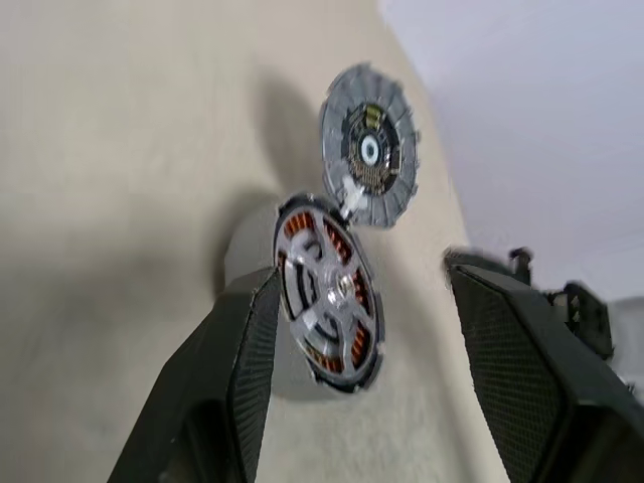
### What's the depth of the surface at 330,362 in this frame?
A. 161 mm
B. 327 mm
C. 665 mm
A. 161 mm

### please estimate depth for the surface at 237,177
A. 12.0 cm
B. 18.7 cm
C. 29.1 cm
B. 18.7 cm

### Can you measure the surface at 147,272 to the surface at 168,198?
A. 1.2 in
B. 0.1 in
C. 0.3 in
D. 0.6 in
A. 1.2 in

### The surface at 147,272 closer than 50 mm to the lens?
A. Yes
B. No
B. No

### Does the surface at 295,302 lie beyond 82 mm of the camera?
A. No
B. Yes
B. Yes

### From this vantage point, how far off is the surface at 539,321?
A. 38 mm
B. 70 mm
B. 70 mm

